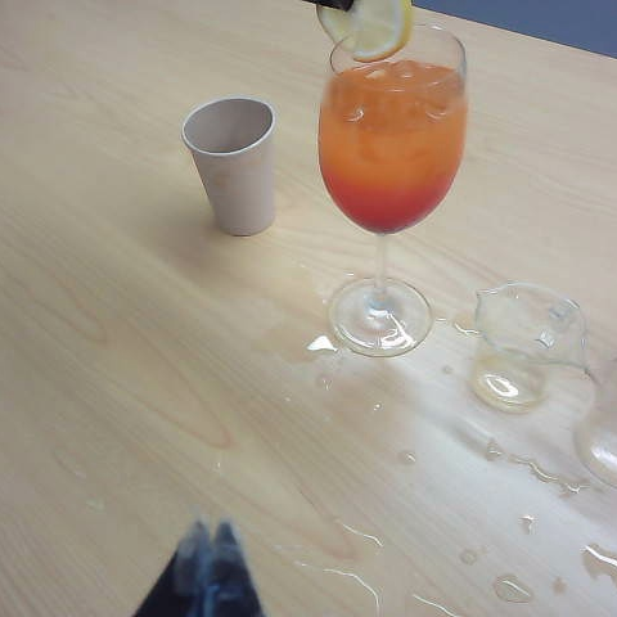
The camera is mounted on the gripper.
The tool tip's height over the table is 25.1 cm.
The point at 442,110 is 18.4 cm above the table.
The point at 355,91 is 18.9 cm above the table.
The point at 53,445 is 0.0 cm above the table.
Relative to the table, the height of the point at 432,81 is 18.9 cm.
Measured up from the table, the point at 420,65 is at 19.2 cm.
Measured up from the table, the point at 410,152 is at 17.0 cm.
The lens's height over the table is 34.6 cm.
